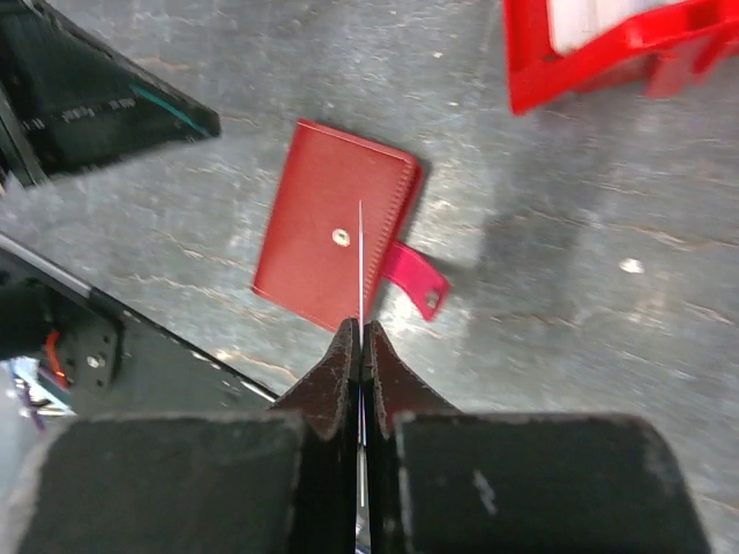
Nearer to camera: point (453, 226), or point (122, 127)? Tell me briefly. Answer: Point (122, 127), I think.
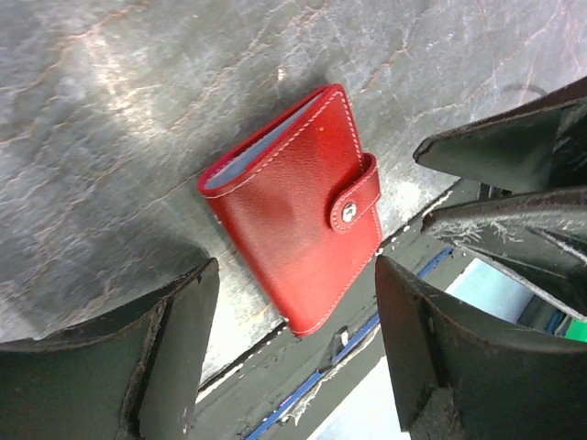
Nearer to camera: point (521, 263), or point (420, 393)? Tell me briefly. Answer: Point (420, 393), I think.
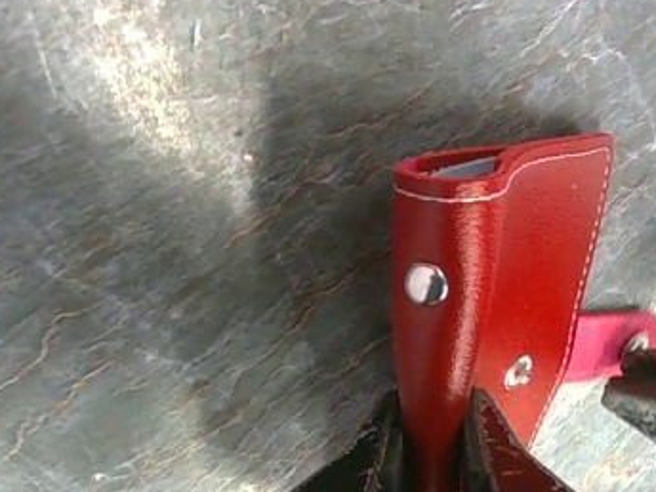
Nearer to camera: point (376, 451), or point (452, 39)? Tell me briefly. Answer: Point (376, 451), I think.
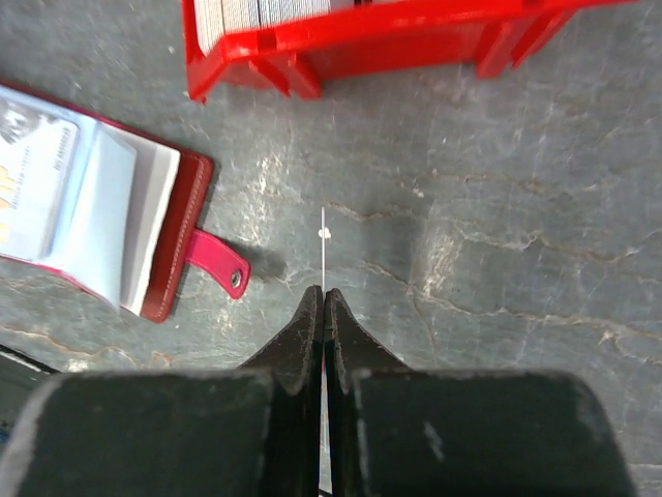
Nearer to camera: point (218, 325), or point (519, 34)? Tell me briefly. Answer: Point (519, 34), I think.
